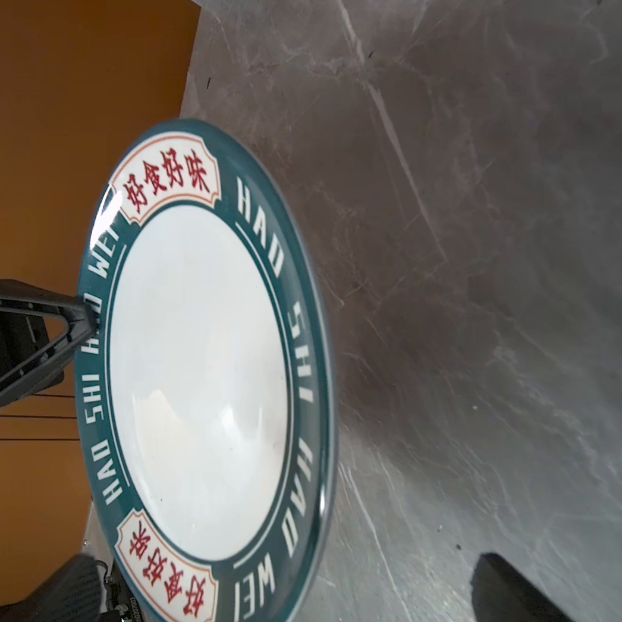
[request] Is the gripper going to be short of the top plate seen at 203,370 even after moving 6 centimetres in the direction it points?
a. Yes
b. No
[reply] a.
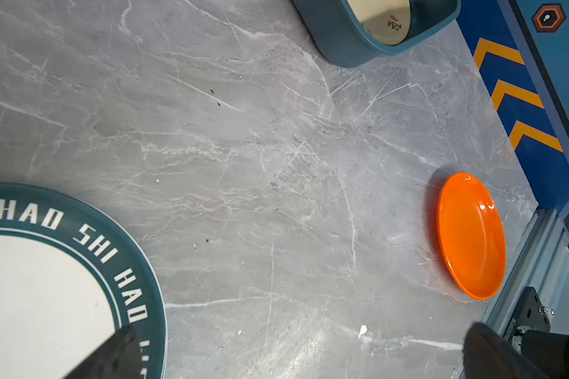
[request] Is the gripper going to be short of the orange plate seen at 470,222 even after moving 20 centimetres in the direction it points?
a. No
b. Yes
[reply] b.
